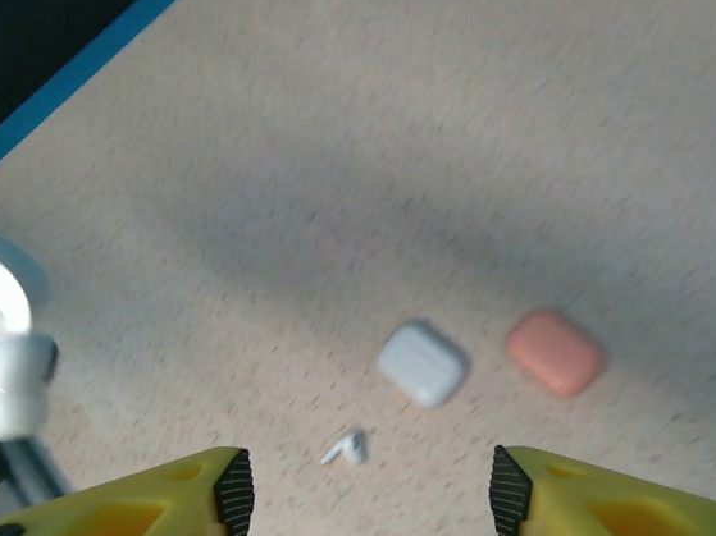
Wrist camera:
Operator: the depth at pixel (451,146)? (Unit: millimeters) Leave out the unit.
Robot: 450
Operator: Report the depth difference of pixel (372,361) with respect to pixel (31,402). (Unit: millimeters) Leave out the unit.
Robot: 262
Operator: From where the camera stands, is pixel (486,352) or pixel (375,91) closer?
Robot: pixel (486,352)
Operator: Depth reading at pixel (264,18)? (Unit: millimeters) Leave out the unit.
Robot: 599
Operator: How far back from the lens is pixel (301,120)? (Unit: millimeters) Leave out the unit.
Robot: 510
Operator: Please compute the straight-line distance between pixel (31,402) and pixel (375,91). (Unit: millimeters) Leave out the unit.
Robot: 448
Operator: Tell me the distance between pixel (372,361) and pixel (301,120). (Unit: millimeters) Leave out the unit.
Robot: 264
